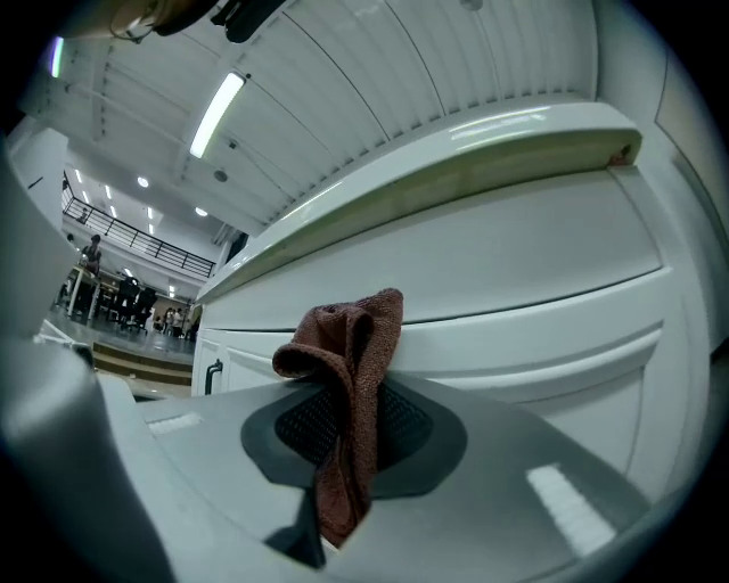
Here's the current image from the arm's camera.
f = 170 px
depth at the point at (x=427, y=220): 5.4 inches.
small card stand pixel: No small card stand in this image.
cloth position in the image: (x=349, y=387)
